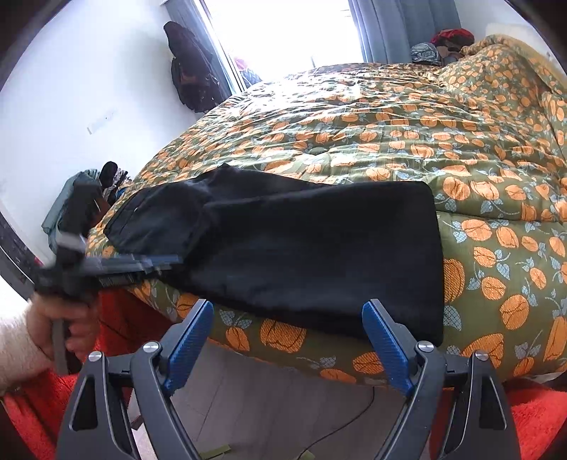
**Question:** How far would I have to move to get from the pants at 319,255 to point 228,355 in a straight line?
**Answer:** 0.605m

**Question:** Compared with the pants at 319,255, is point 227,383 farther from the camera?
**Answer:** yes

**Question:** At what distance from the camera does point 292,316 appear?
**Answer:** 0.182m

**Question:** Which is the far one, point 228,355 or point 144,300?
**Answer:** point 228,355

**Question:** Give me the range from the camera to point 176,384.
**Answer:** 0.063m

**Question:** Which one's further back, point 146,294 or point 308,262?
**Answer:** point 146,294

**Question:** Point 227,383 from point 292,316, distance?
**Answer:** 0.585m

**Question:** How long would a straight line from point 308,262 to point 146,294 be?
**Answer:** 0.247m

